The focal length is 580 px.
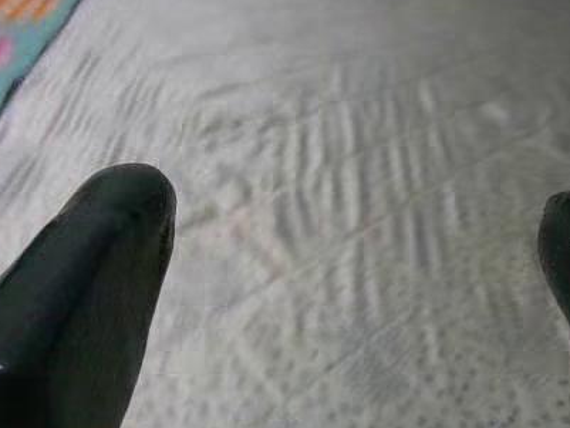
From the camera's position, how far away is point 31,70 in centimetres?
71.6

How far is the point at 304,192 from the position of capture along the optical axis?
634mm

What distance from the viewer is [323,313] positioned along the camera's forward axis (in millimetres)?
519

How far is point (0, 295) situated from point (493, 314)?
544 mm

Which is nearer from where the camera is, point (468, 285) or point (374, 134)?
point (468, 285)

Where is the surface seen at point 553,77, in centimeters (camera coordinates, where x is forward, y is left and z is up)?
(97.2, -47.6, 24.0)

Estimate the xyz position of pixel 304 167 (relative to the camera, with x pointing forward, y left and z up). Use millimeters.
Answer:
(665, -25, 54)

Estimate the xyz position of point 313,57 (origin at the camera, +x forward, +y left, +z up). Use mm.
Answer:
(862, -46, 237)

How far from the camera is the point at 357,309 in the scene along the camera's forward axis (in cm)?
52.8

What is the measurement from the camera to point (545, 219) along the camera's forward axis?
9.9 centimetres

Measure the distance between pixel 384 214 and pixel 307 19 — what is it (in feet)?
1.537

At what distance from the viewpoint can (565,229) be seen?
9.1 centimetres

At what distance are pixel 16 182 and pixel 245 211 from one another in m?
0.222

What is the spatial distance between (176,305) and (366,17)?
701mm

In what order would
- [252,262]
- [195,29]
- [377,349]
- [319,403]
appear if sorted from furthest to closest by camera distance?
[195,29], [252,262], [377,349], [319,403]

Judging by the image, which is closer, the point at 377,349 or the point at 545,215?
the point at 545,215

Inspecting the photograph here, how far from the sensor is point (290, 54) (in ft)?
2.812

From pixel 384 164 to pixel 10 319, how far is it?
25.76 inches

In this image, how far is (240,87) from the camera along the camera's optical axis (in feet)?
2.517

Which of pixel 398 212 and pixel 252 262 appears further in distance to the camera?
pixel 398 212

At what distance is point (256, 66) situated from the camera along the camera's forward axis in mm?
815

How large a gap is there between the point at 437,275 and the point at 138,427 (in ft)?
1.013

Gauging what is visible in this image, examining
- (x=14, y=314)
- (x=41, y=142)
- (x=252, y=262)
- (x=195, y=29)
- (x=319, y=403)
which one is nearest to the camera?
(x=14, y=314)
